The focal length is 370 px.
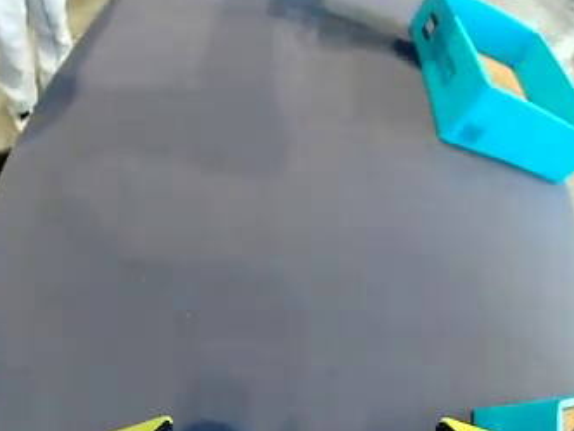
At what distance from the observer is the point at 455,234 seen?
1.533 ft

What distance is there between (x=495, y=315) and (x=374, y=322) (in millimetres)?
186

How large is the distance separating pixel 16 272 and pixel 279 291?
1.041ft

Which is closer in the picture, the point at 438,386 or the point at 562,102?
the point at 438,386

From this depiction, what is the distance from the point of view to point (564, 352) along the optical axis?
0.415 m

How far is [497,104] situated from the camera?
45.7 centimetres

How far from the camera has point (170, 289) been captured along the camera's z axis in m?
0.366

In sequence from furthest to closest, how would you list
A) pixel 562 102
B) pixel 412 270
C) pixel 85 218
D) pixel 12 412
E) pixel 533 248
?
pixel 562 102 → pixel 533 248 → pixel 412 270 → pixel 85 218 → pixel 12 412

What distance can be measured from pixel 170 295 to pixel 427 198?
1.180 feet

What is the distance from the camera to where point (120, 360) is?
1.054 ft

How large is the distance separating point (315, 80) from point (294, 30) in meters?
0.152

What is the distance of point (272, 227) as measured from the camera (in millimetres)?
421

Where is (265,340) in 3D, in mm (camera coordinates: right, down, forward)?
(-23, 127, 358)

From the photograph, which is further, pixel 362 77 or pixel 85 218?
pixel 362 77

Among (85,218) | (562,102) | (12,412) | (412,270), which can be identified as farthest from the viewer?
(562,102)

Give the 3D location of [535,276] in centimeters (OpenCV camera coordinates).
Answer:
(38.5, 7.6, 46.7)

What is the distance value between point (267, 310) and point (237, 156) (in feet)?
0.659

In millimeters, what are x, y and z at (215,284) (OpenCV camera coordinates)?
(-77, 72, 378)

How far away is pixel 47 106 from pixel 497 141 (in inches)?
27.96

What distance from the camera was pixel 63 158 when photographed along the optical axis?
1.384 feet

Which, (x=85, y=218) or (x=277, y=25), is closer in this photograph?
(x=85, y=218)

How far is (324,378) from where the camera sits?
1.141 feet

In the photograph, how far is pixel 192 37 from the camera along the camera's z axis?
1.882ft
